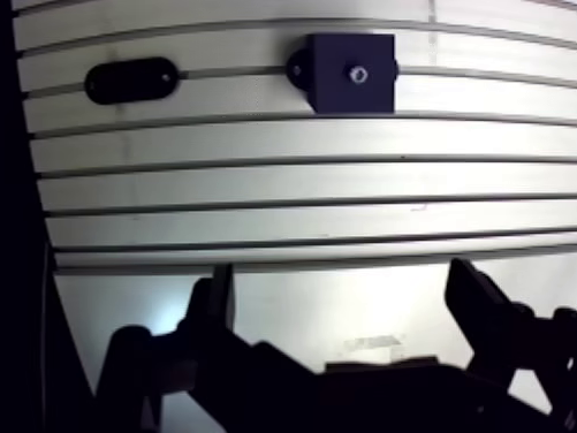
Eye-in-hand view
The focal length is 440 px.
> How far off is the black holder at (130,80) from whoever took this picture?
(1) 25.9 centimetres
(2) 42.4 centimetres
2
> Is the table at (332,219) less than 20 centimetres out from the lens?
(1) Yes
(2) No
2
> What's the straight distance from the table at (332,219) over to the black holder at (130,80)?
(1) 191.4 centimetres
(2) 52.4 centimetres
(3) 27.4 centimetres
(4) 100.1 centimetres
3
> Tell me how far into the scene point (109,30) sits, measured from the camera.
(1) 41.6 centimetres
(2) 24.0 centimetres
1
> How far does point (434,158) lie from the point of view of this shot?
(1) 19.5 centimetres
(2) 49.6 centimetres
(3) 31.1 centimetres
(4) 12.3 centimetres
2
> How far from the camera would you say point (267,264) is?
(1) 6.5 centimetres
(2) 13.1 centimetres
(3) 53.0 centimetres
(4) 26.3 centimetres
3
